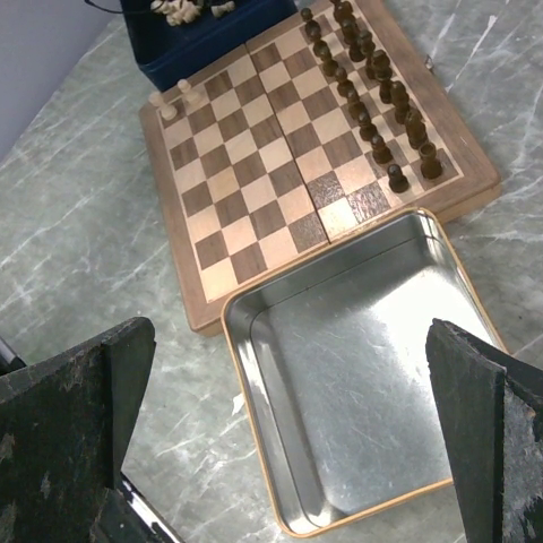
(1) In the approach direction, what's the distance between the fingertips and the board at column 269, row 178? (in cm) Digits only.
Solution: 27.7
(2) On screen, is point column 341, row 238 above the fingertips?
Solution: yes
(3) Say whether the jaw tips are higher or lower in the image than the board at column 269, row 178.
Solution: lower
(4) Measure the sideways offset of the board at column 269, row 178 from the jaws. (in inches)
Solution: left: 1.2
